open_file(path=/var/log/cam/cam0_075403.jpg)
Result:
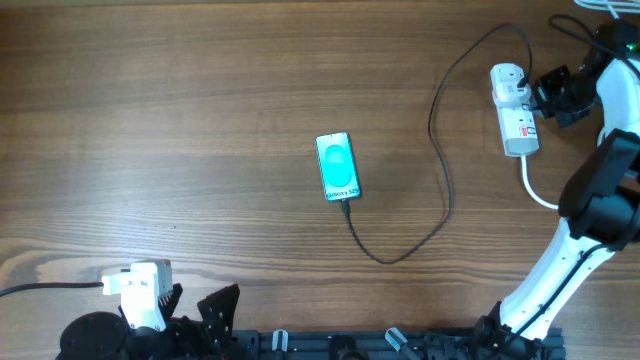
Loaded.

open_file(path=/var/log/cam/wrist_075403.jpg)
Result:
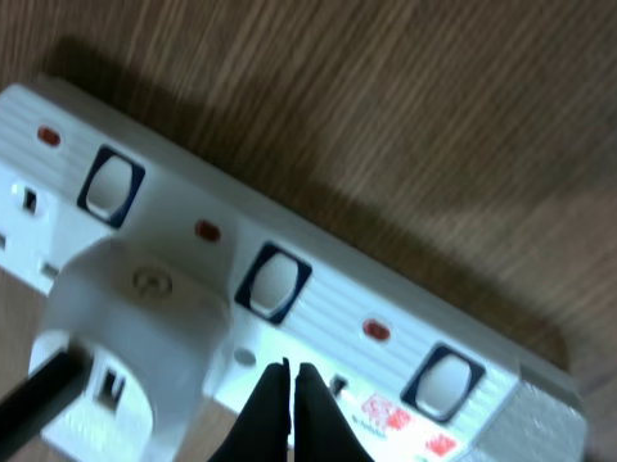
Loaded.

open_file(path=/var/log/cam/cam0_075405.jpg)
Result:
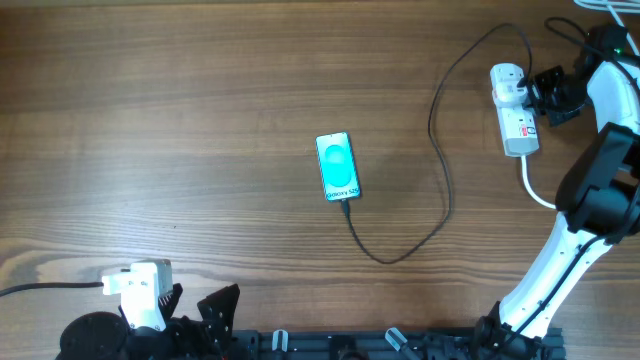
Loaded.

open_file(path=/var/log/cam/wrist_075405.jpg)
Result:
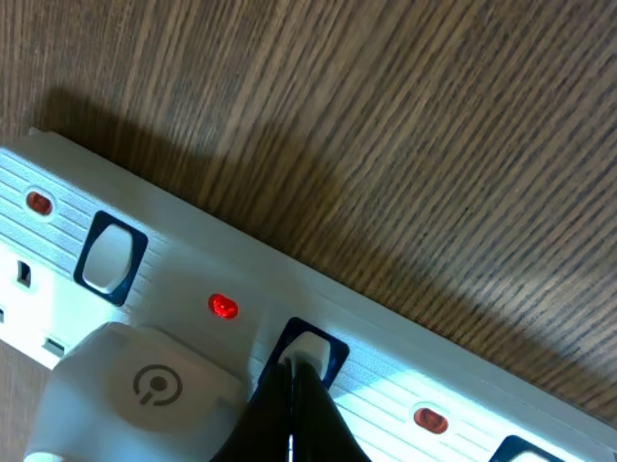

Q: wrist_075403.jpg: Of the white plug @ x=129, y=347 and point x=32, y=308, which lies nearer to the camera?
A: white plug @ x=129, y=347
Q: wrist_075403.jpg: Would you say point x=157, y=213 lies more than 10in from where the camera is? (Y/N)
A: N
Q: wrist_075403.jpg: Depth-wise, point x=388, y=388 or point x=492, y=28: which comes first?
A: point x=492, y=28
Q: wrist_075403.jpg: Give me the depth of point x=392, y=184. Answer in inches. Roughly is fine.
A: 5
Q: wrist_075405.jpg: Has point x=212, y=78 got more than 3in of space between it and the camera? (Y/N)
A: Y
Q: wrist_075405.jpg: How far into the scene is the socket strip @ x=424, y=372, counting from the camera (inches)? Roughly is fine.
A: 4
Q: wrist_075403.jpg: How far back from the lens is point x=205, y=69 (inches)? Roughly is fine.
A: 5
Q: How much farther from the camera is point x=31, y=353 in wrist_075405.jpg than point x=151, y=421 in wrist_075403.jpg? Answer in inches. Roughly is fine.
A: 1
